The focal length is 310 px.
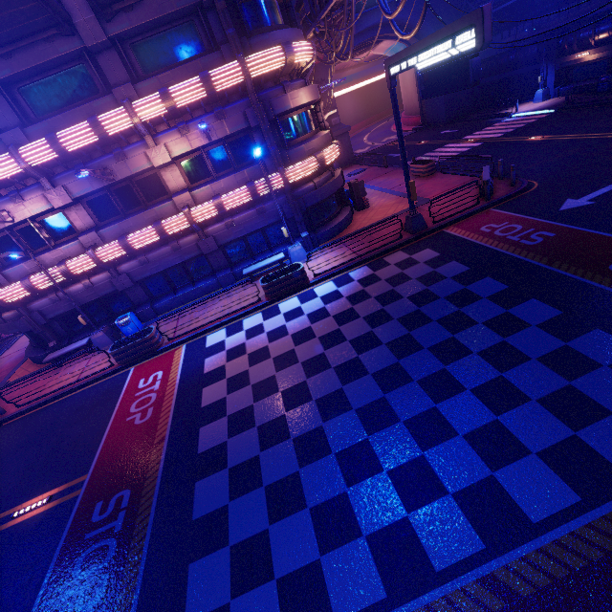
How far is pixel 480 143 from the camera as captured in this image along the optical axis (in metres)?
25.5

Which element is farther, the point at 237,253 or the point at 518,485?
the point at 237,253

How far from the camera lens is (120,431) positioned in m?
10.8

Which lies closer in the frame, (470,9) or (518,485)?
(518,485)

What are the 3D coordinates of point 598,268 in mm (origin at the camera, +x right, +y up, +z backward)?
(8950, 1157, -9375)

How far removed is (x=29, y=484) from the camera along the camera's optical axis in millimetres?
10141

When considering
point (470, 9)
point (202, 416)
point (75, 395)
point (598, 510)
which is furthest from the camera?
point (470, 9)

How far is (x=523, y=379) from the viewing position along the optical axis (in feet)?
23.8

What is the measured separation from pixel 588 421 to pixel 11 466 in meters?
17.6

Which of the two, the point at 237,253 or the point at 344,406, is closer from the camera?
the point at 344,406

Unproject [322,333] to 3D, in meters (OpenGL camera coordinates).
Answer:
(0.63, -1.02, -11.45)

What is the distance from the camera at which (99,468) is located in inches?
380

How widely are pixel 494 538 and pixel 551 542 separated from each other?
791mm

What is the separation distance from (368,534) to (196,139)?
53.8ft

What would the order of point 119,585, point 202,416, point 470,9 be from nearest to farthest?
point 119,585 → point 202,416 → point 470,9

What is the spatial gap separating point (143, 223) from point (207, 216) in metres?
3.29

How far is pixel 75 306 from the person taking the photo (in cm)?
1562

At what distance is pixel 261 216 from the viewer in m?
16.9

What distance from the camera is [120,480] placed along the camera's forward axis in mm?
8945

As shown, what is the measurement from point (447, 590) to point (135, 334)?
14.9 meters

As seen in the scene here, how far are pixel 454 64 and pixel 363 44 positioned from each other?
37643mm

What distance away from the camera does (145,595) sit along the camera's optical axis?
6.23 metres

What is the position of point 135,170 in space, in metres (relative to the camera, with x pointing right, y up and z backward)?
(-8.12, 6.44, -14.56)
